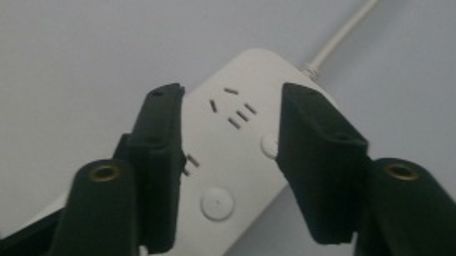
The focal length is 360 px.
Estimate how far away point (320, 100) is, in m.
0.09
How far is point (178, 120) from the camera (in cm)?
9.2
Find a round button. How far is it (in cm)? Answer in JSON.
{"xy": [215, 201], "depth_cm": 16.2}
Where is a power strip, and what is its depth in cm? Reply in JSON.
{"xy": [233, 182], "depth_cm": 16.9}
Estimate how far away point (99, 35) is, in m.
0.25
